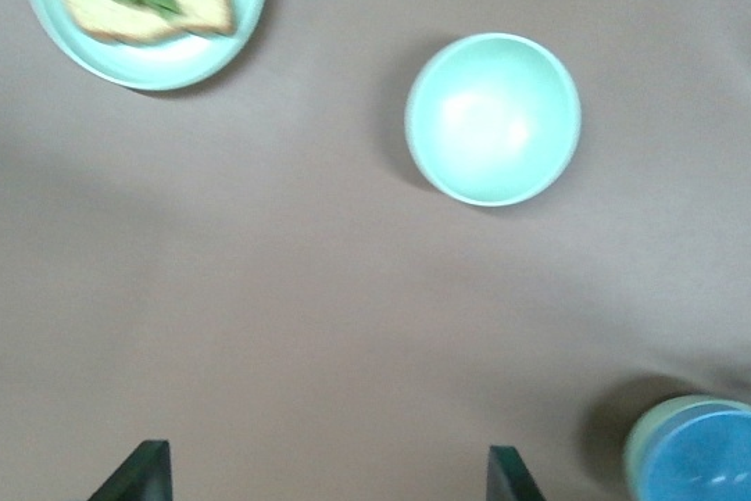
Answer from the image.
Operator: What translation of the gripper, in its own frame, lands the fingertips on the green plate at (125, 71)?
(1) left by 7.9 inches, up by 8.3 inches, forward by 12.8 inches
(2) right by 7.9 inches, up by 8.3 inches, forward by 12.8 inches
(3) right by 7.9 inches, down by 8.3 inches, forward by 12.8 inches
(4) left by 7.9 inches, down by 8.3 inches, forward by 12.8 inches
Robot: (1) left by 7.9 inches, up by 8.3 inches, forward by 12.8 inches
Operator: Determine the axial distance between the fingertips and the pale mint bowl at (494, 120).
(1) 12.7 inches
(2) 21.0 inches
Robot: (1) 12.7 inches
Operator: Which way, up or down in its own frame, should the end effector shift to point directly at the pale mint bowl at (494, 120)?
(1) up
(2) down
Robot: (1) up
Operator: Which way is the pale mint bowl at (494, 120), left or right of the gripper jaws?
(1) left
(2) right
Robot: (2) right
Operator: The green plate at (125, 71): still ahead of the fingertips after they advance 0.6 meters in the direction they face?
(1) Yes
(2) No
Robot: (2) No
